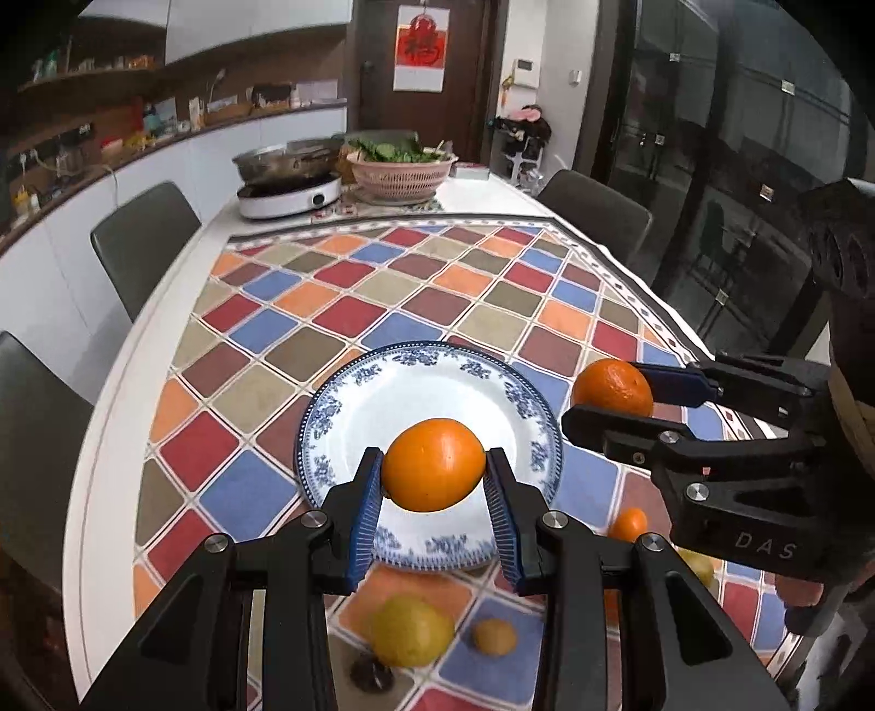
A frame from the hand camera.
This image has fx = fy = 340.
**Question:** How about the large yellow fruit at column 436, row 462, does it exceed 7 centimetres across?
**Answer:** No.

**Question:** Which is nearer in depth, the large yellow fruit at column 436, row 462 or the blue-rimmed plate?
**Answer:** The large yellow fruit.

